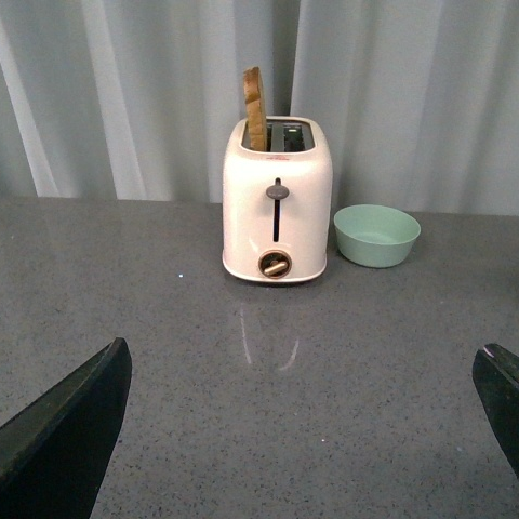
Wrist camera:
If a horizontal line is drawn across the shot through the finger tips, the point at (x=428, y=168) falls above it.
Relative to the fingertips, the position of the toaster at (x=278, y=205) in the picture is higher.
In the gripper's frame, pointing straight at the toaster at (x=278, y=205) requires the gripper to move down.
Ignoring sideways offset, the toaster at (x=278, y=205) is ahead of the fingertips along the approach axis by 36.7 cm.
